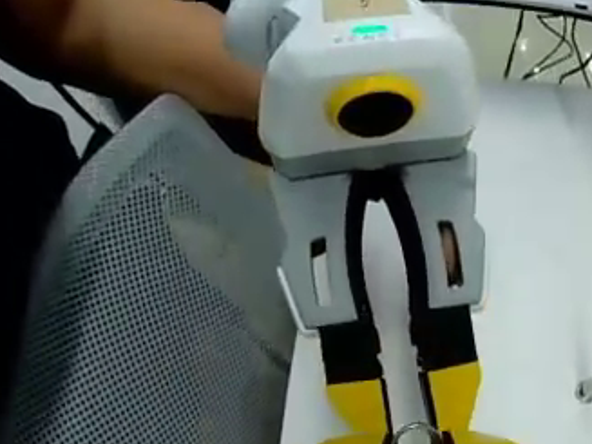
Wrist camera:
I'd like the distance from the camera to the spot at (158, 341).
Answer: Roughly 8.7in from the viewpoint.
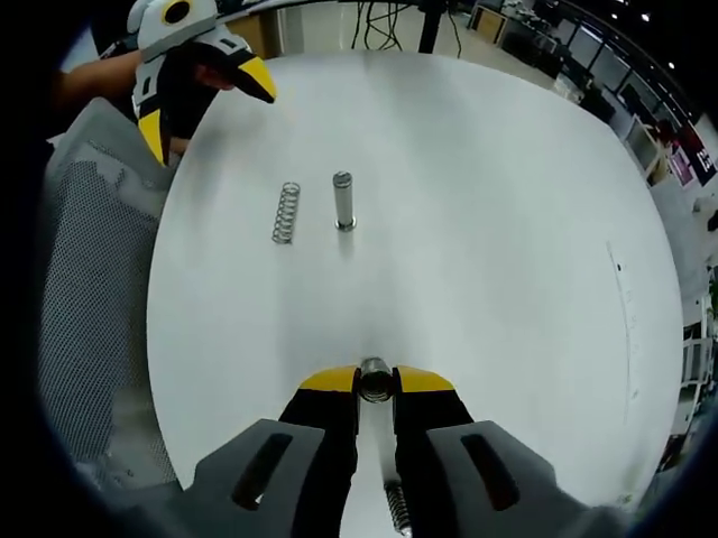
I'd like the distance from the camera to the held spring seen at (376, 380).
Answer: Roughly 4.5in from the viewpoint.
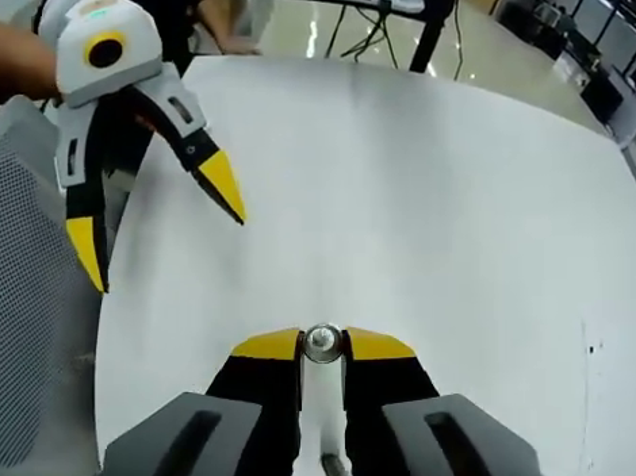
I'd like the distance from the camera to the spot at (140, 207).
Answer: Roughly 10.1in from the viewpoint.
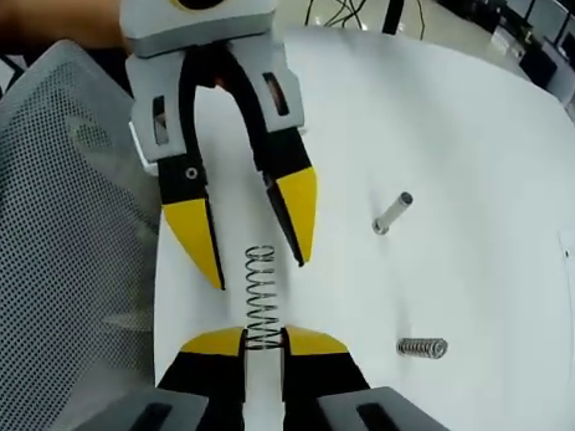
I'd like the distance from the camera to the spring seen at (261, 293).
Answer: Roughly 8.1in from the viewpoint.
